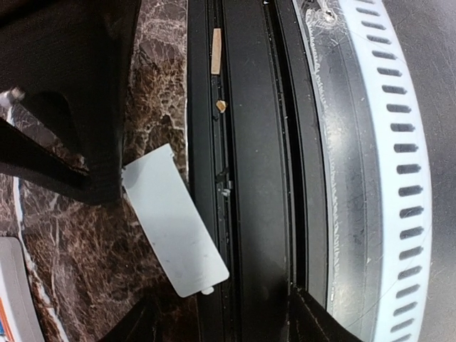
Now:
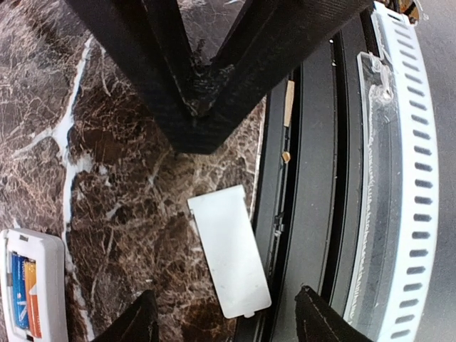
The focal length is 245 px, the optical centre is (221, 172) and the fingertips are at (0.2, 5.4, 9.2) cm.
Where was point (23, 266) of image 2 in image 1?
out of view
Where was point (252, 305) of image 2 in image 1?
[206, 278]
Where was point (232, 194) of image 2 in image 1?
[159, 155]
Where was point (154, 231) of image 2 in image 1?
[93, 212]
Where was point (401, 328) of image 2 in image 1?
[407, 283]
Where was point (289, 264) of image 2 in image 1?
[242, 226]
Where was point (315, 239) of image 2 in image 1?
[270, 190]
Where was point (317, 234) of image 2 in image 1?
[271, 184]
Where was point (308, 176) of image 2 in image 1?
[245, 119]
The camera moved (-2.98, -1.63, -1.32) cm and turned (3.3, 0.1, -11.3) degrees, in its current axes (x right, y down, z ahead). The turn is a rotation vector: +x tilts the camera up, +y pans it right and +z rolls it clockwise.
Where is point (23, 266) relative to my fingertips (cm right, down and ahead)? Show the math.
Match in image 1: out of view, so can't triangulate
Depth by eye ≈ 8.9 cm
Right of the camera ≈ -10.1 cm
Down from the camera ≈ 4.8 cm
Offset = (right, down, depth) - fingertips = (-10.1, 4.8, 8.9) - (0.2, 5.4, 9.2) = (-10.3, -0.6, -0.3) cm
Would closing now pinch that exact spot? no
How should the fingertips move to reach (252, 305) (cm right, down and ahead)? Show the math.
Match in image 1: (206, 278)
Lens distortion: too large to triangulate
Depth by eye ≈ 10.4 cm
Right of the camera ≈ 1.4 cm
Down from the camera ≈ 6.3 cm
Offset = (right, down, depth) - fingertips = (1.4, 6.3, 10.4) - (0.2, 5.4, 9.2) = (1.2, 0.9, 1.2) cm
Would closing now pinch that exact spot? maybe
